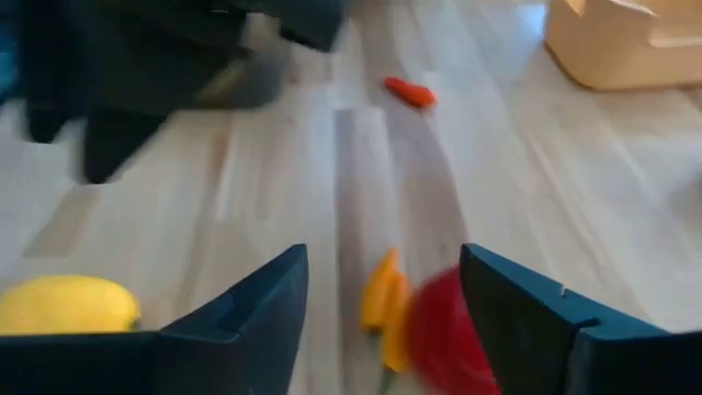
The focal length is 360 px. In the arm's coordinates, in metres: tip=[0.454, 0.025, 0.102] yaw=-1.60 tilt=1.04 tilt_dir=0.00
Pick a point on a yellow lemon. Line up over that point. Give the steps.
Yellow lemon: pixel (55, 303)
Spot straight below the gripper: (386, 351)
Error right in the picture ≈ -0.160 m
Error up in the picture ≈ 0.013 m
Picture right, in the arm's axes = (cos(yaw), sin(yaw)) = (cos(-1.60), sin(-1.60)) = (-0.029, -1.000)
Picture up, in the arm's axes = (-sin(yaw), cos(yaw)) = (1.000, -0.029)
Move = error right * picture right + error up * picture up = -0.160 * (-0.029, -1.000) + 0.013 * (1.000, -0.029) = (0.018, 0.160) m
New position = tip + move = (0.454, 0.025) + (0.018, 0.160) = (0.472, 0.185) m
Length of the move = sqrt(0.018^2 + 0.160^2) = 0.161 m
Lined up already (within 0.02 m)? 0.161 >= 0.02, so no
